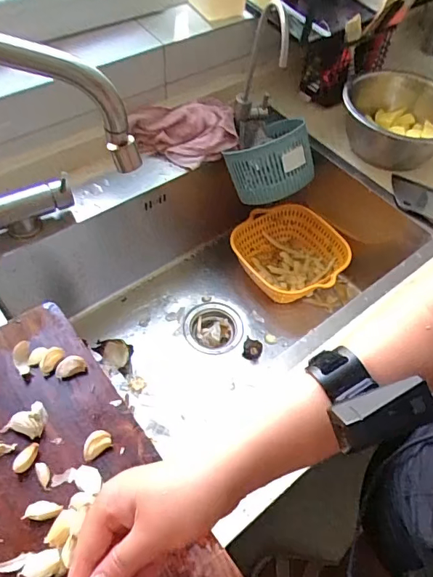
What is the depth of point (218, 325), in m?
0.842
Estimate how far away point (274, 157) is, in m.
0.756
